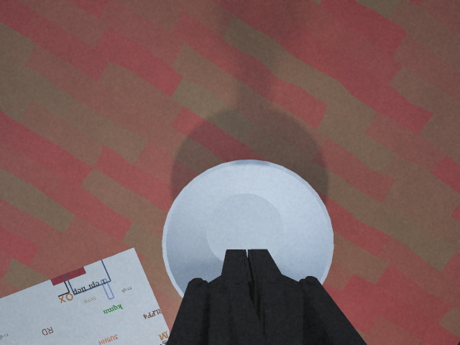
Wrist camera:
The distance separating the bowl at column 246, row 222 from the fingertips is 8.3 cm.
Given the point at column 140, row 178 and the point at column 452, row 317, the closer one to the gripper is the point at column 140, row 178.
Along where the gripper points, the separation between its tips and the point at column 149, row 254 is 8.7 cm.
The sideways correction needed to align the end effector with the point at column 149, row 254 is 8.2 cm left.
